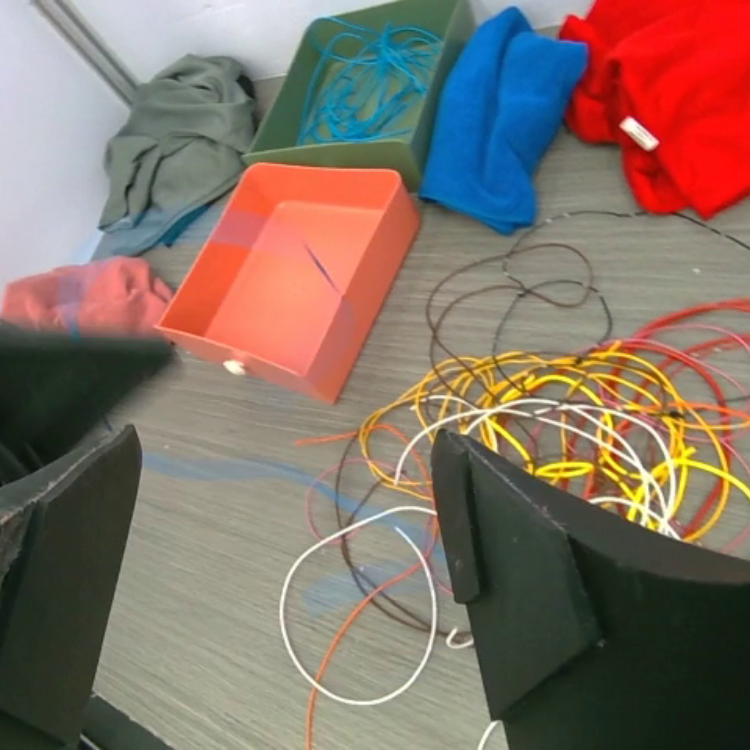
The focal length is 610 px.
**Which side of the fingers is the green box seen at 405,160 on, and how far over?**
9.4 centimetres to the right, approximately.

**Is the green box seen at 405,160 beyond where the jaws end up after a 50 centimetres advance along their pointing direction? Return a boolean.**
False

